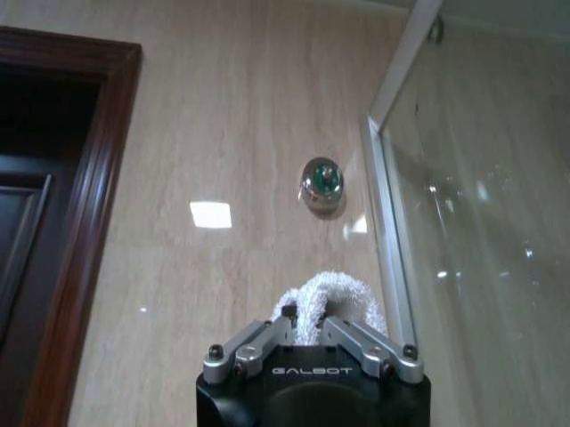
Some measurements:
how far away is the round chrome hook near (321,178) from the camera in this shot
From the viewpoint of this photo, the round chrome hook near (321,178) is 48.0 centimetres away.
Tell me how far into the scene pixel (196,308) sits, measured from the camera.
The depth at pixel (196,308) is 40.3 centimetres.
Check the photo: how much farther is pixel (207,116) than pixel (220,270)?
Compared with pixel (220,270), pixel (207,116) is farther from the lens by 8.5 centimetres.
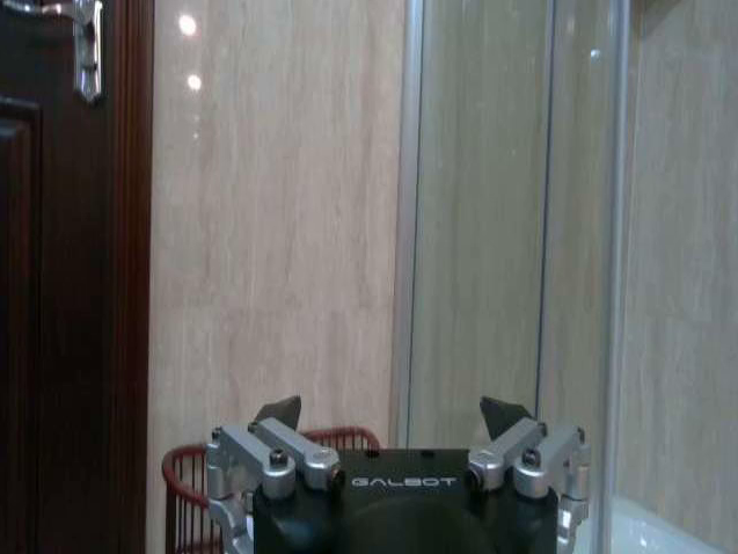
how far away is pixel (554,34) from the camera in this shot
From the viewpoint of this photo, pixel (554,34) is 52.2 centimetres away.
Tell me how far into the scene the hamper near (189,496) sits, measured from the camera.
The depth at the hamper near (189,496) is 52.7 centimetres.
